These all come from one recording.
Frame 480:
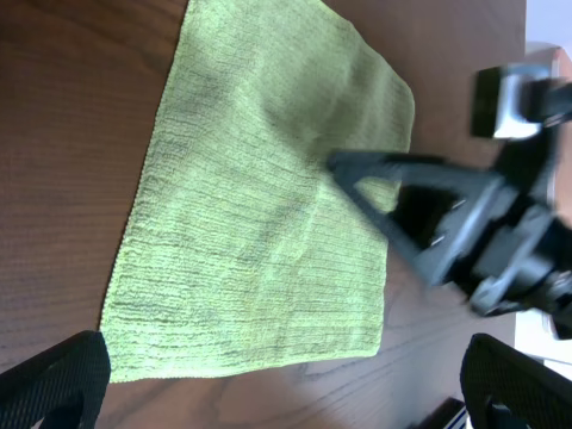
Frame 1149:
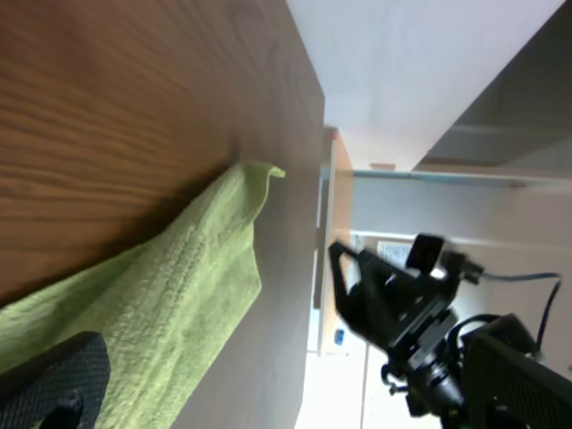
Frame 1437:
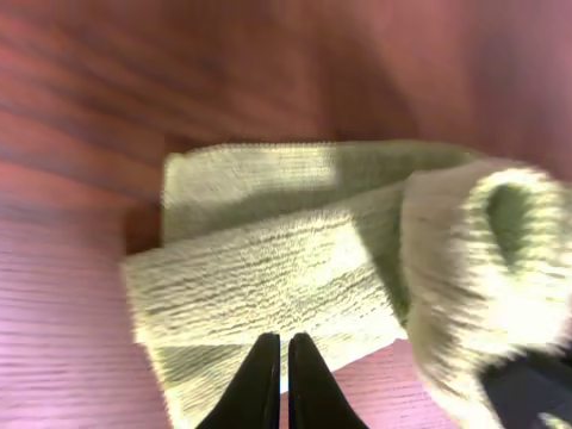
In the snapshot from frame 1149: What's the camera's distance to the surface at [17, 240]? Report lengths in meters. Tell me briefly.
0.141 m, roughly.
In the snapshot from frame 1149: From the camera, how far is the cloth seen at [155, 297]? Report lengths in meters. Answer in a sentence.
It's 0.192 m away.
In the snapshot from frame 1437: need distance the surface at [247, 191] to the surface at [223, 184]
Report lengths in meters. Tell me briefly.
Around 0.013 m, point to point.
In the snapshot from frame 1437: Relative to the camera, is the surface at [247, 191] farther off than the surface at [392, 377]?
No.
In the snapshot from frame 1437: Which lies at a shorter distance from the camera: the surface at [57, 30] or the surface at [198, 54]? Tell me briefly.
Going with the surface at [57, 30].
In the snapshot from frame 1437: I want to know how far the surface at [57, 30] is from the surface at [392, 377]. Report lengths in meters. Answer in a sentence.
My estimate is 0.267 m.
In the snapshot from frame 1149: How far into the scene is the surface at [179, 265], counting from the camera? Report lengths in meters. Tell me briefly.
Somewhere near 0.210 m.
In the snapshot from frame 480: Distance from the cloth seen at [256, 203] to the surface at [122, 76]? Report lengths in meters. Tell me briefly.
approx 0.126 m
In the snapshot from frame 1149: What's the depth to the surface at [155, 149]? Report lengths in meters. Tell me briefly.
Close to 0.231 m.
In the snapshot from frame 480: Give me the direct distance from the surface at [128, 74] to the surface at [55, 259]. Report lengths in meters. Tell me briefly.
About 0.108 m apart.
